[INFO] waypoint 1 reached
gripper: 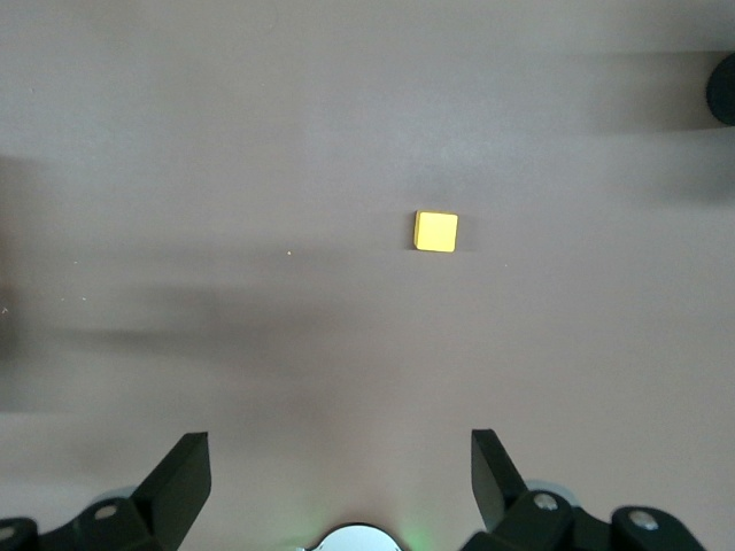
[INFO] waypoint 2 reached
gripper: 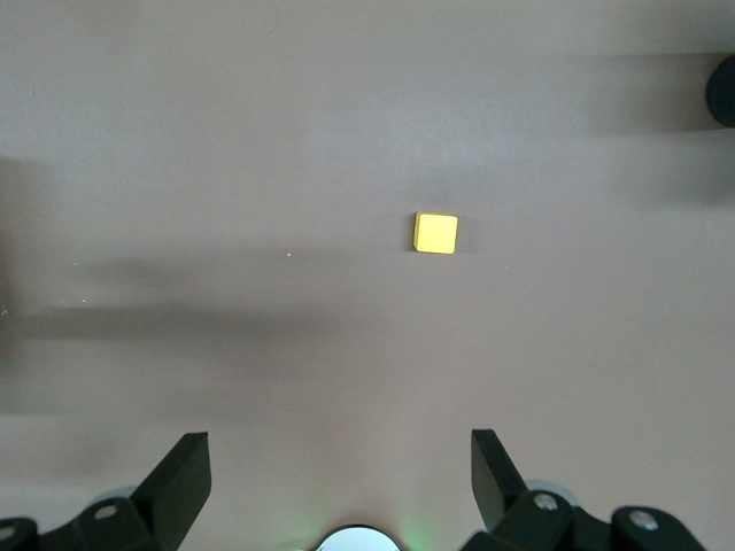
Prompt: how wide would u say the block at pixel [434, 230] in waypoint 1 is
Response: 5.6 centimetres

